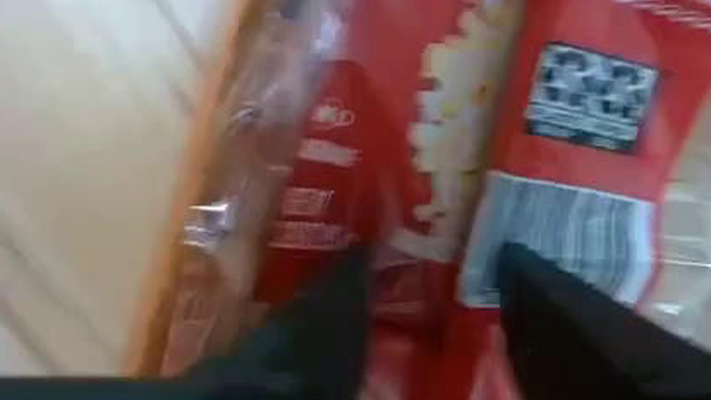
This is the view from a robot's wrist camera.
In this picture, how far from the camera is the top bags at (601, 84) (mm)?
111

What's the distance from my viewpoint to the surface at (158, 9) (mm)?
131

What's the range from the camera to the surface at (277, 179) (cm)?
11.4

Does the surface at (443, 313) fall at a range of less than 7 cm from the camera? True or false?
False

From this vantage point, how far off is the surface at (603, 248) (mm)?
114

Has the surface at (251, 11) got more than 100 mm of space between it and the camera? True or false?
True

